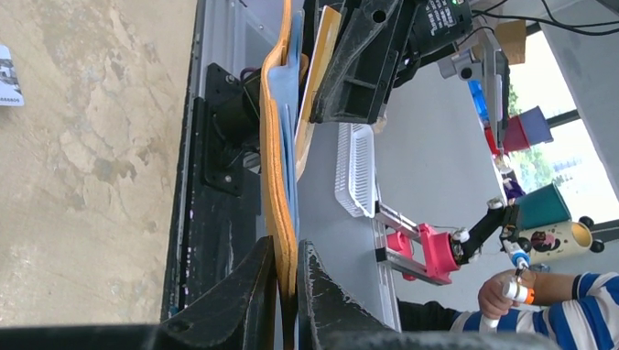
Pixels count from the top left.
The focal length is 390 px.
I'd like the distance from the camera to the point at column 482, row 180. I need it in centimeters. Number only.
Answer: 250.2
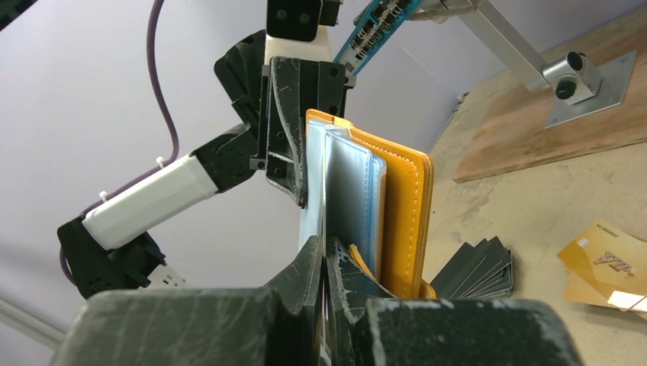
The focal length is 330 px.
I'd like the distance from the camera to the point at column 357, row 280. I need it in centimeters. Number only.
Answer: 9.1
